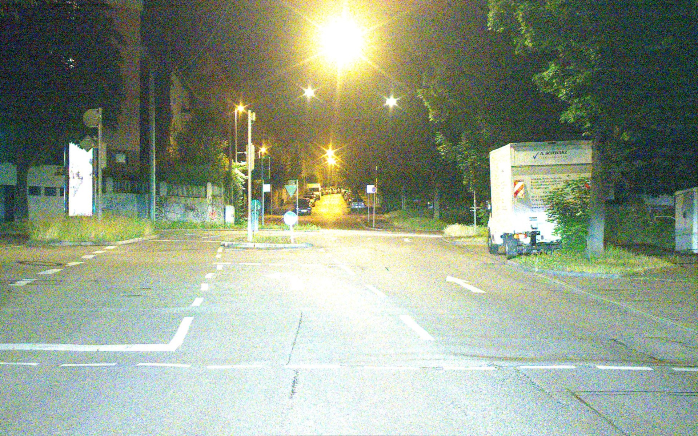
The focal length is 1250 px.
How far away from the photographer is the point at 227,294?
65.8 feet

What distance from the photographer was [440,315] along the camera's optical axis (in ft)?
55.7

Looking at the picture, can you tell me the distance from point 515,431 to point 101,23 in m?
44.8

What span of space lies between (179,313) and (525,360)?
19.9 ft

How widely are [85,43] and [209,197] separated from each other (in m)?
22.7

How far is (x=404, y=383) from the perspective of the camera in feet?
34.9

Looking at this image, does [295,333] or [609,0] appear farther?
[609,0]

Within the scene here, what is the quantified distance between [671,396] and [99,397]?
14.9 ft

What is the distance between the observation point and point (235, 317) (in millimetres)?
16313

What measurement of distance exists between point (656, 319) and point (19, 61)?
38.5 metres

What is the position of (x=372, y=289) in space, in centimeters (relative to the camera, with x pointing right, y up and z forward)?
(45, -130, 2160)

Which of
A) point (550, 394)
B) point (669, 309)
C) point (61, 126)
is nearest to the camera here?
point (550, 394)

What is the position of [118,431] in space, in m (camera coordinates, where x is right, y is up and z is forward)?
(-1.50, -1.42, 8.19)

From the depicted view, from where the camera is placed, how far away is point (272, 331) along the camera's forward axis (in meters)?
14.5

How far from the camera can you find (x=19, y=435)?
815 centimetres

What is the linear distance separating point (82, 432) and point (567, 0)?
19357mm

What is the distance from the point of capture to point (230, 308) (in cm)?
1733

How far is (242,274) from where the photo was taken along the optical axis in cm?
2490

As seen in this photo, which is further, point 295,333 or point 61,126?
point 61,126

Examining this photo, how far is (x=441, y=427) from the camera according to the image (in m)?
8.52

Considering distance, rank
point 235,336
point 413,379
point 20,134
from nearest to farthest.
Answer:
1. point 413,379
2. point 235,336
3. point 20,134

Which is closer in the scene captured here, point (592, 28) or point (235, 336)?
point (235, 336)

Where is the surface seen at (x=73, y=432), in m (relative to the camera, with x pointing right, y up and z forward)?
(-1.80, -1.43, 8.19)
